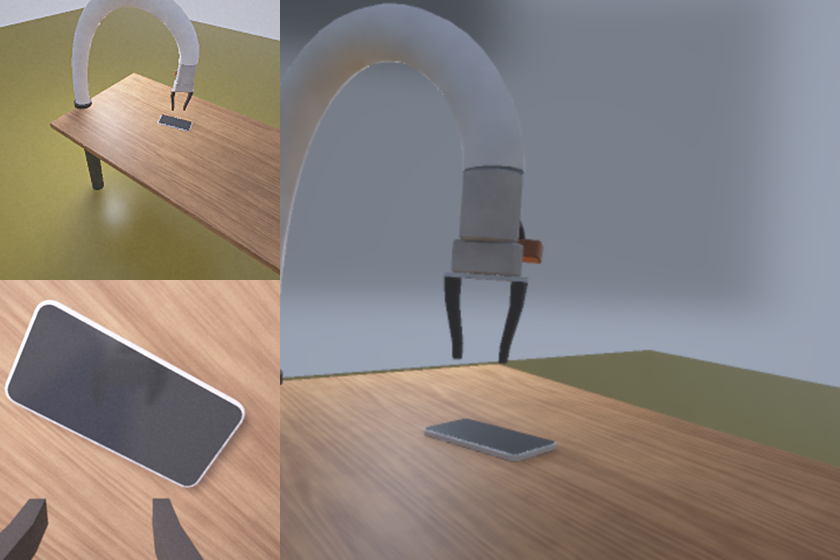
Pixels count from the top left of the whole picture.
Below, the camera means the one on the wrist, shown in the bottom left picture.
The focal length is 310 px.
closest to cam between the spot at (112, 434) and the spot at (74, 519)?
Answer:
spot at (112, 434)
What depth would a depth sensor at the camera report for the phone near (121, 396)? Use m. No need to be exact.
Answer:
0.21
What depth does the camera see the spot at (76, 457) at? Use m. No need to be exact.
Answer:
0.23
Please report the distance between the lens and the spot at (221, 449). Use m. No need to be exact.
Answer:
0.22
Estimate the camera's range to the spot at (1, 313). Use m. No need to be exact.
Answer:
0.20
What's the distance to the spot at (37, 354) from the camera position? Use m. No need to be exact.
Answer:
0.20
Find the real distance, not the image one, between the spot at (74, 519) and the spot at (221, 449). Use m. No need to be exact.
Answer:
0.13
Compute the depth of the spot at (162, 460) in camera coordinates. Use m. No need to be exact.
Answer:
0.22
